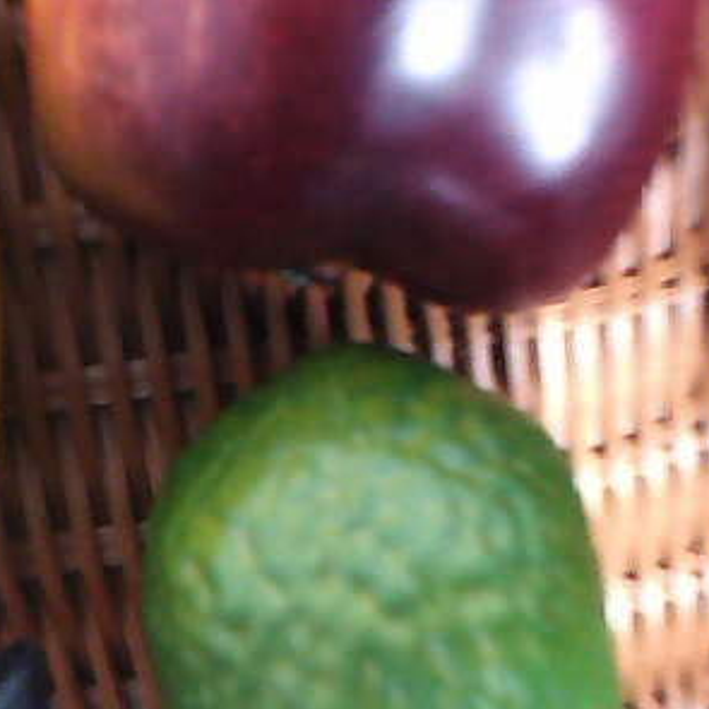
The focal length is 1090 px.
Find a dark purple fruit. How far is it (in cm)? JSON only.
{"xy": [380, 42], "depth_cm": 8.9}
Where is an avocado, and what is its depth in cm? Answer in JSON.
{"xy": [380, 666], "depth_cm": 9.9}
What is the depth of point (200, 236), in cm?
10.4
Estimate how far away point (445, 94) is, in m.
0.092
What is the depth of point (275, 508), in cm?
10.4
